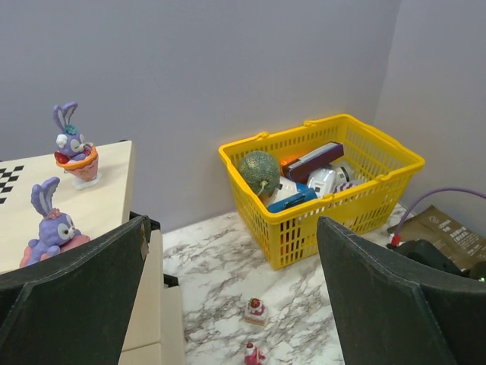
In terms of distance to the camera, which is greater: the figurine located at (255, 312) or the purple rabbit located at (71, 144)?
the figurine
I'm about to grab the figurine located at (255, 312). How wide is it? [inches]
1.8 inches
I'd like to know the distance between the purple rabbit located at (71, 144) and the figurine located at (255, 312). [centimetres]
49.9 centimetres
